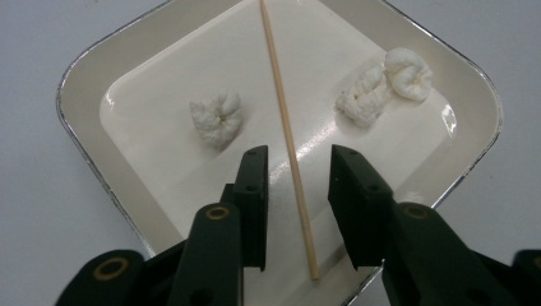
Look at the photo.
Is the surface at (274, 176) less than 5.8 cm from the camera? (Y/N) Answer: N
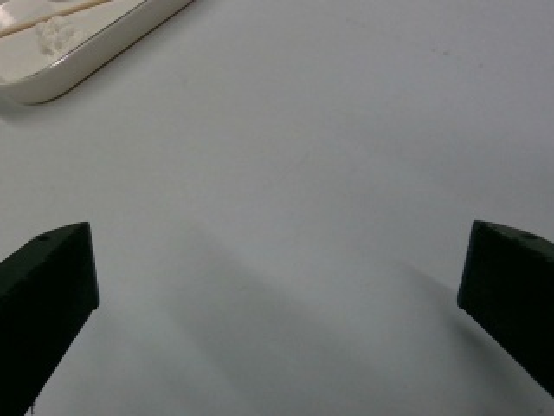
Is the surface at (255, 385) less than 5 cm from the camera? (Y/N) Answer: N
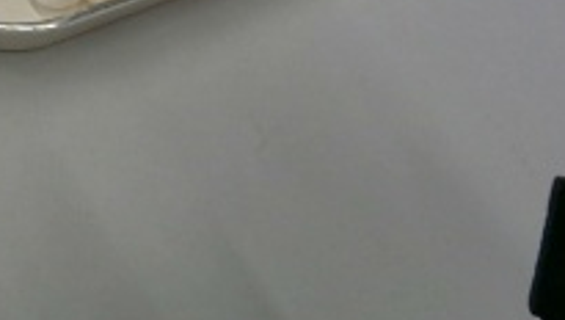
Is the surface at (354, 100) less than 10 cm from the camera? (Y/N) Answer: N
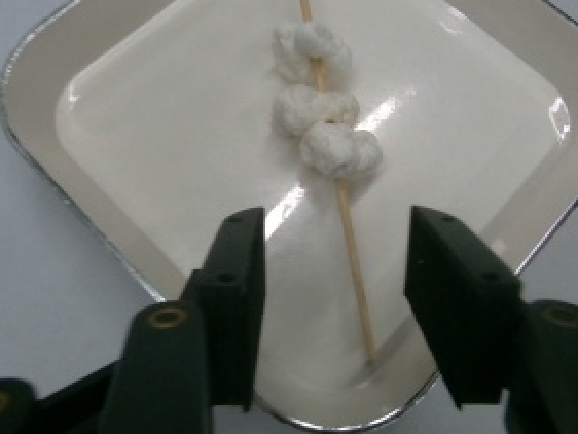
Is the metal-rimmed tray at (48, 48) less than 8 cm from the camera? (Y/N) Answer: N
